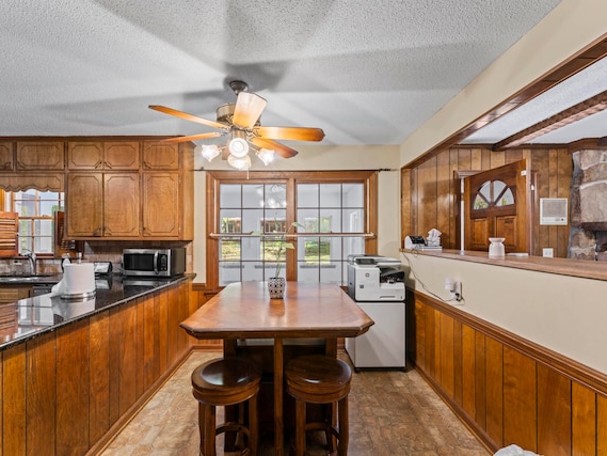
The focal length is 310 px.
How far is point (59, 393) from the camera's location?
1.61 m

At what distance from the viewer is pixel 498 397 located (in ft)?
6.32

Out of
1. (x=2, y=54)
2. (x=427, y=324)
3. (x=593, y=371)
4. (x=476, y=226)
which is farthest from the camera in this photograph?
(x=476, y=226)

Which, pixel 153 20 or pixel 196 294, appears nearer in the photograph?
pixel 153 20

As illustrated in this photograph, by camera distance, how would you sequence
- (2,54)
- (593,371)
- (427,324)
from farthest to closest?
(427,324)
(2,54)
(593,371)

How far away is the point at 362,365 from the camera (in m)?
3.10

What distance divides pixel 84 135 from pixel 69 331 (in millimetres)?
2477

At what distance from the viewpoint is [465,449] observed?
2.03 m

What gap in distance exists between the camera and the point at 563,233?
3596 millimetres

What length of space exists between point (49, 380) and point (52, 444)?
1.12 ft

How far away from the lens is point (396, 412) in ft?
7.96

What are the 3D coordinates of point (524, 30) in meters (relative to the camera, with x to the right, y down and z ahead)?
(1.13, -1.01, 1.62)

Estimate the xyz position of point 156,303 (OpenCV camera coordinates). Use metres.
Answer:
(-1.34, 0.69, 2.79)

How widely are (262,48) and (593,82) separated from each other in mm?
2296

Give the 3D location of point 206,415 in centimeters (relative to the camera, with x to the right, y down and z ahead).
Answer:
(-52, 100, 164)

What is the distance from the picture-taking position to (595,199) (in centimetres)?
338

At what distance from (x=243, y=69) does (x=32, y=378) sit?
202cm

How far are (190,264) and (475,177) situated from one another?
11.2 feet

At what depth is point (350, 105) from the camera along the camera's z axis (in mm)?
2586

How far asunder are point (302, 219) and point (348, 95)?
1.76m

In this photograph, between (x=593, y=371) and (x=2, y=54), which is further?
(x=2, y=54)

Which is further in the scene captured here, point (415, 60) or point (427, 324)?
point (427, 324)

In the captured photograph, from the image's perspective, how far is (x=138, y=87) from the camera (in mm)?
2200
